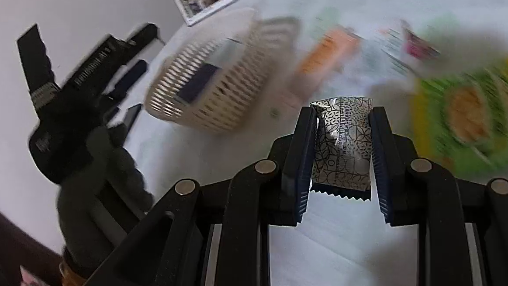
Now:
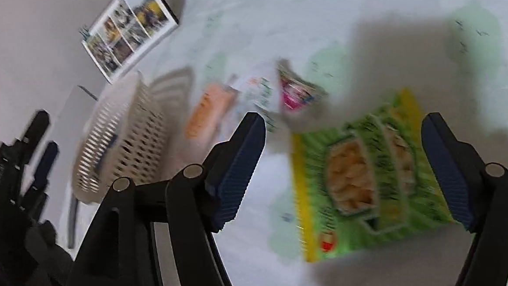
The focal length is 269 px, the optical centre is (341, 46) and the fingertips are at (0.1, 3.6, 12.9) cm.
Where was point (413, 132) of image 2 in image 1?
out of view
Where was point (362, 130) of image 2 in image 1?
[480, 81]
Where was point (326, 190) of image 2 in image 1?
[445, 123]
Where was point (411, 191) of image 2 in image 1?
out of view
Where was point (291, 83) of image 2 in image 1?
[415, 38]
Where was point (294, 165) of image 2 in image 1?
[415, 103]
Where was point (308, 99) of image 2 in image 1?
[431, 53]
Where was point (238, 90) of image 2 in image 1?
[361, 37]
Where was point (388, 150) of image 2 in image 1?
[501, 97]
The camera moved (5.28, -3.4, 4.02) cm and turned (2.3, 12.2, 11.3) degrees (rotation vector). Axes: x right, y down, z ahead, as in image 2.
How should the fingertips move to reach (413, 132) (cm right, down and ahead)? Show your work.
Same point in image 1: out of view, so can't triangulate
Depth ≈ 14.3 cm
Right of the camera ≈ 4.0 cm
Down from the camera ≈ 4.8 cm
From the fingertips = (right, down, depth) - fingertips = (4.0, 4.8, 14.3) - (0.1, 3.6, 12.9) = (3.9, 1.2, 1.4) cm
Between the fingers? maybe
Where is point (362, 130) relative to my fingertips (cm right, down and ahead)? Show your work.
Same point in image 1: (480, 81)
Lens distortion: large, but it has little effect on this depth
Corrected for the turn = (480, 81) rotated by (-2.3, -12.2, -11.3) degrees = (419, 68)
Shift in y = 68 - 130 = -62 px
Pixels from centre = 68 - 46 = 22 px
Depth = (focal length × move down - pixels from centre × move ahead) / shift = (269 × (-3.4) - 22 × 4.02) / (-62) = (-914.6 - 88.44) / (-62) = -1003.04 / (-62) = 16.2 cm
Right of the camera ≈ 1.3 cm
Down from the camera ≈ 5.2 cm
From the fingertips = (right, down, depth) - fingertips = (1.3, 5.2, 16.2) - (0.1, 3.6, 12.9) = (1.2, 1.6, 3.3) cm
Between the fingers? no
